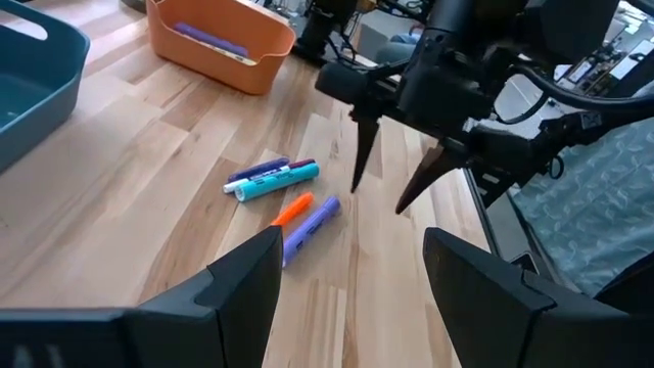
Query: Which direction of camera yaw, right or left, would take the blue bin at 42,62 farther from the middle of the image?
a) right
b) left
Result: a
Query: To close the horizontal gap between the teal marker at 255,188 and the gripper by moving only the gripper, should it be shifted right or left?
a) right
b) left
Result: b
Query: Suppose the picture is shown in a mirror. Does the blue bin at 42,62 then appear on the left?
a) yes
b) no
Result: b
